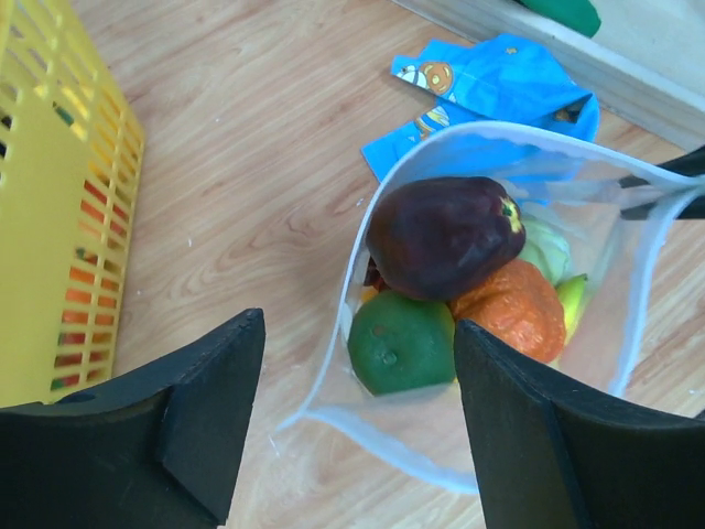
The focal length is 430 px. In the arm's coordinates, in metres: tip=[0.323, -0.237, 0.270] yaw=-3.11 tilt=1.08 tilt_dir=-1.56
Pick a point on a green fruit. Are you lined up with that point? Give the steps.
Green fruit: at (400, 342)
Going straight down, the gripper lands at: (351, 338)
Offset right in the picture ~ 0.029 m
Offset up in the picture ~ -0.002 m
Picture right, in the arm's axes = (cos(yaw), sin(yaw)) = (cos(-3.11), sin(-3.11)) = (-1.000, -0.032)
Picture up, in the arm's axes = (-sin(yaw), cos(yaw)) = (0.032, -1.000)
Move = offset right * picture right + offset up * picture up = 0.029 * (-1.000, -0.032) + (-0.002) * (0.032, -1.000) = (-0.029, 0.001) m
New position = tip + move = (0.323, -0.237) + (-0.029, 0.001) = (0.294, -0.236) m
Length of the move = sqrt((-0.029)**2 + 0.001**2) = 0.029 m
Lined up (within 0.02 m)? 0.029 >= 0.02, so no
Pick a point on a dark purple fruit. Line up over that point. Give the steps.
Dark purple fruit: at (444, 231)
Going straight down, the gripper lands at: (351, 338)
Offset right in the picture ~ 0.045 m
Offset up in the picture ~ 0.052 m
Picture right, in the arm's axes = (cos(yaw), sin(yaw)) = (cos(-3.11), sin(-3.11)) = (-1.000, -0.032)
Picture up, in the arm's axes = (-sin(yaw), cos(yaw)) = (0.032, -1.000)
Move = offset right * picture right + offset up * picture up = 0.045 * (-1.000, -0.032) + 0.052 * (0.032, -1.000) = (-0.043, -0.053) m
New position = tip + move = (0.323, -0.237) + (-0.043, -0.053) = (0.280, -0.290) m
Length of the move = sqrt((-0.043)**2 + (-0.053)**2) = 0.068 m
Lined up to begin with (within 0.02 m)? 0.068 >= 0.02, so no
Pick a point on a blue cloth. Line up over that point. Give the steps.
Blue cloth: at (505, 77)
Going straight down, the gripper lands at: (351, 338)
Offset right in the picture ~ 0.133 m
Offset up in the picture ~ 0.240 m
Picture right, in the arm's axes = (cos(yaw), sin(yaw)) = (cos(-3.11), sin(-3.11)) = (-1.000, -0.032)
Picture up, in the arm's axes = (-sin(yaw), cos(yaw)) = (0.032, -1.000)
Move = offset right * picture right + offset up * picture up = 0.133 * (-1.000, -0.032) + 0.240 * (0.032, -1.000) = (-0.125, -0.244) m
New position = tip + move = (0.323, -0.237) + (-0.125, -0.244) = (0.198, -0.481) m
Length of the move = sqrt((-0.125)**2 + (-0.244)**2) = 0.274 m
Lined up to begin with (within 0.02 m)? 0.274 >= 0.02, so no
